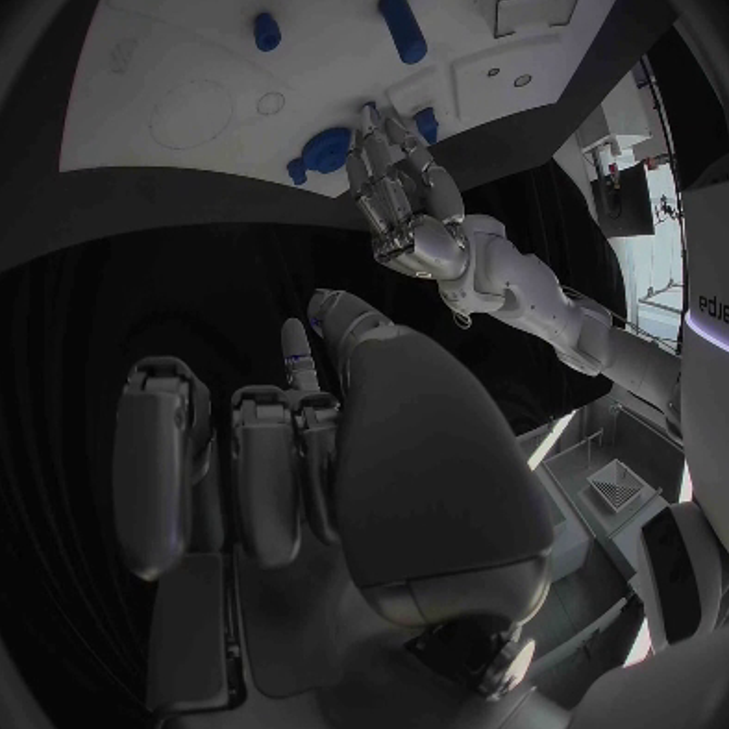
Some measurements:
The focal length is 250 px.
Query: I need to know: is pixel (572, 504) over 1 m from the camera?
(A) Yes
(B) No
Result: A
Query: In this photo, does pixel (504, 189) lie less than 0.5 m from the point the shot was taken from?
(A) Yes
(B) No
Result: B
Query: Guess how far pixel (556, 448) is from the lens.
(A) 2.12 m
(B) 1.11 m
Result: A
